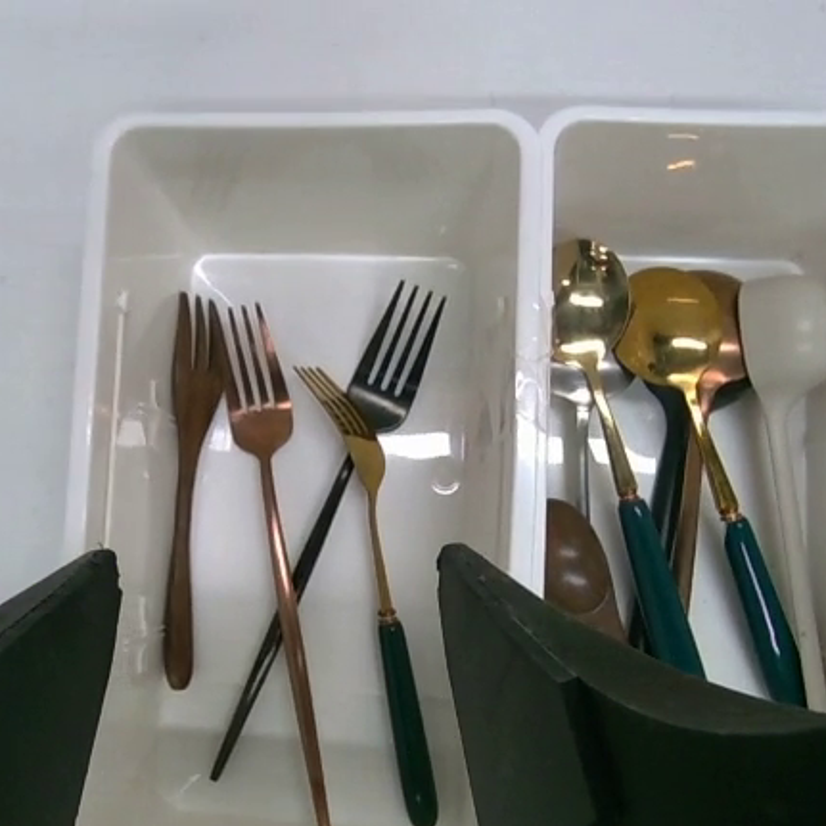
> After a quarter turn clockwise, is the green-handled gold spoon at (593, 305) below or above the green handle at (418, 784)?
below
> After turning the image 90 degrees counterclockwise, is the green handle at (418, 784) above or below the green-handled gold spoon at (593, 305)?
below
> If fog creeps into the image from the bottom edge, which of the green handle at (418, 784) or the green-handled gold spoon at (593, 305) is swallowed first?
the green handle
